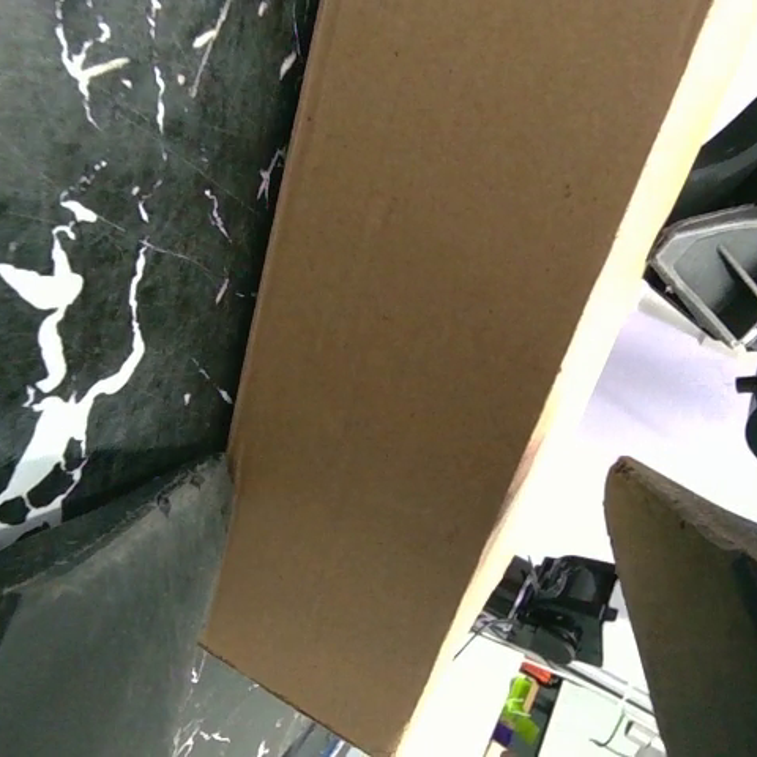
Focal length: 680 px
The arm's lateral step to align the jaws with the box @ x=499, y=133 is 14mm right.
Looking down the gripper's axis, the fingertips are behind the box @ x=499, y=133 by 14mm.
